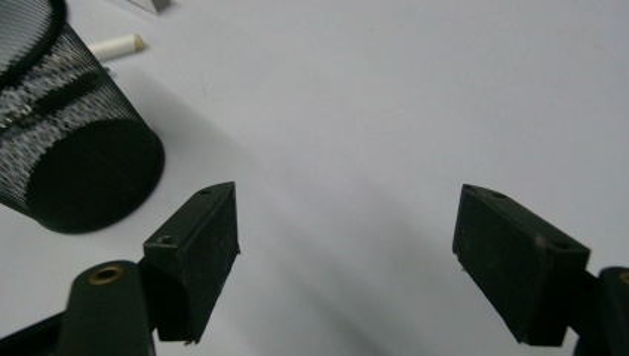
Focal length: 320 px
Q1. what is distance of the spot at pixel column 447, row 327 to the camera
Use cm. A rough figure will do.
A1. 15 centimeters.

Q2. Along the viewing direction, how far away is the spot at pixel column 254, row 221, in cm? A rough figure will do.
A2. 19 centimeters.

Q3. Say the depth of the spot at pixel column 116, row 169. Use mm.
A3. 173 millimeters.

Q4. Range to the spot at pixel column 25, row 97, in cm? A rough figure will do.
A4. 12 centimeters.

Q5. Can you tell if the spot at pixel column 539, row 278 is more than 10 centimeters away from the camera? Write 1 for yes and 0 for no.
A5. 0

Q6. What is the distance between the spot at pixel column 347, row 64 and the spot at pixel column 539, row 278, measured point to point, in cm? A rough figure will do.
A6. 22 centimeters.

